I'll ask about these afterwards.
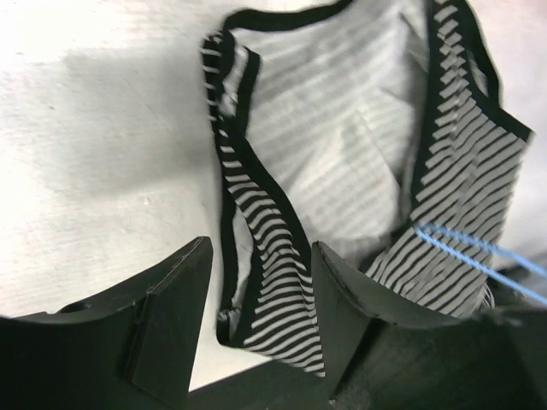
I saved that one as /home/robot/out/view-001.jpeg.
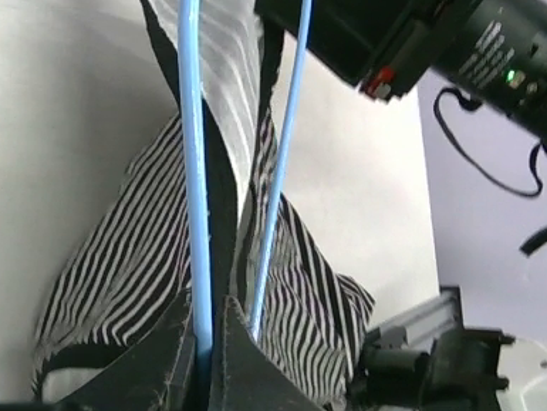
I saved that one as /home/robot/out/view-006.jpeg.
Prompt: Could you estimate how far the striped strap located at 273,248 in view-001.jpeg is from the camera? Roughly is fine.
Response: 0.23 meters.

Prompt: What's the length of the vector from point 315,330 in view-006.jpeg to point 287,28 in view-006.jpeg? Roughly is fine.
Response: 0.22 meters.

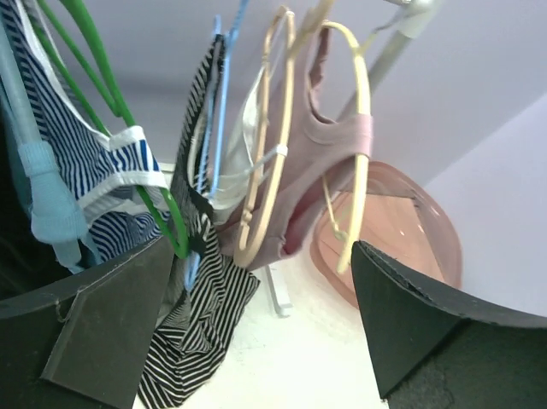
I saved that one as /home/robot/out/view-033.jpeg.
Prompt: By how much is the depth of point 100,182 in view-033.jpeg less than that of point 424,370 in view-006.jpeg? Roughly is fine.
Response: 0.22 meters.

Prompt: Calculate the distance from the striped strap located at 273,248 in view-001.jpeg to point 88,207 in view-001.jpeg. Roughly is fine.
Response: 0.12 meters.

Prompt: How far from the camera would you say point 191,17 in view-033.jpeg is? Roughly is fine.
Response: 0.50 meters.

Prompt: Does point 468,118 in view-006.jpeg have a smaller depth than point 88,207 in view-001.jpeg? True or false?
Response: False.

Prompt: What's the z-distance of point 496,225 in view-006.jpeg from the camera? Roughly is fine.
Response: 0.83 meters.

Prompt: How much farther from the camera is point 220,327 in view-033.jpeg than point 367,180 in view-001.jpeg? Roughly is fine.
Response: 0.33 meters.

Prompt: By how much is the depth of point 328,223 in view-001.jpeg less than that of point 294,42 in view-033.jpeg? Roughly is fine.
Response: 0.07 meters.

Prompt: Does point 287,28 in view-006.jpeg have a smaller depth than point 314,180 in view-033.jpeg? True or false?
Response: True.

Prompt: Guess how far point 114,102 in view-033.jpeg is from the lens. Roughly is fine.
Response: 0.28 meters.

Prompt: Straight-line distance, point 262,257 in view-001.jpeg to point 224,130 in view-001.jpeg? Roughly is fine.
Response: 0.09 meters.

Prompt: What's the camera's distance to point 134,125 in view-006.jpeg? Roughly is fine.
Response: 0.38 meters.

